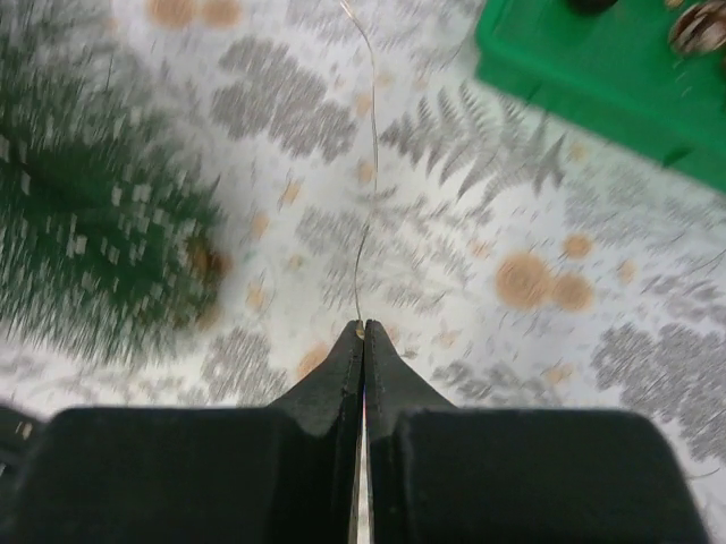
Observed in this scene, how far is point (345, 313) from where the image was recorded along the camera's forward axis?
345 mm

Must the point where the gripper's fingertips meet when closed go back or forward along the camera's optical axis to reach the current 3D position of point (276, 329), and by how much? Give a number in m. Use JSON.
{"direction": "forward", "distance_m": 0.192}

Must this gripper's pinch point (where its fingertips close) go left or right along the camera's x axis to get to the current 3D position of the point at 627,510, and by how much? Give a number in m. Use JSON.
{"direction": "right", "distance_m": 0.019}

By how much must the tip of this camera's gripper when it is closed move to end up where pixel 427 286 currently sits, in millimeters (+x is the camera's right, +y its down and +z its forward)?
(49, -12, 202)

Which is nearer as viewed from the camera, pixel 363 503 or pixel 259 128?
pixel 363 503

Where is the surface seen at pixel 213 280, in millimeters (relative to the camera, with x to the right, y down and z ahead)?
(-119, 3, 342)

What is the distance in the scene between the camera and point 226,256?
34.5 centimetres

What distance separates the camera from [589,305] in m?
0.357

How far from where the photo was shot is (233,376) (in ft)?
1.099

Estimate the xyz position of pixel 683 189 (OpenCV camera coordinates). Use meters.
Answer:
(0.268, -0.074, 0.373)

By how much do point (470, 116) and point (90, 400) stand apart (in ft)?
1.220

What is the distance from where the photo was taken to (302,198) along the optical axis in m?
0.354

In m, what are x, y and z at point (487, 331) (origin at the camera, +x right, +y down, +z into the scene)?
(0.094, 0.043, 0.350)

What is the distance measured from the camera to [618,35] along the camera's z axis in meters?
0.384

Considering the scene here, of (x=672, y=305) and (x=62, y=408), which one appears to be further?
(x=672, y=305)

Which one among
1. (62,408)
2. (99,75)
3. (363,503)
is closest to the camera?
(363,503)

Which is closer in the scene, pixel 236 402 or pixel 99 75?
pixel 236 402

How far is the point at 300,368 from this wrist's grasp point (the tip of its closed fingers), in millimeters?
202

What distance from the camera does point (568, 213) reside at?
0.364 metres

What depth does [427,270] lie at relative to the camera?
35.3cm

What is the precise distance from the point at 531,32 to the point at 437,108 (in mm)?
110

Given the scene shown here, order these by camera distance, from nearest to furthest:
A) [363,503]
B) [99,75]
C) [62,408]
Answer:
[363,503] → [62,408] → [99,75]

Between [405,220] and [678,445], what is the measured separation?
11.05 inches

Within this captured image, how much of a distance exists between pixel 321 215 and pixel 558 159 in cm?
20.3

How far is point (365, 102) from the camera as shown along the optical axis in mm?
366

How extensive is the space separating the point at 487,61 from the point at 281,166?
17.8cm

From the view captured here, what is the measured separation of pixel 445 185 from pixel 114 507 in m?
0.353
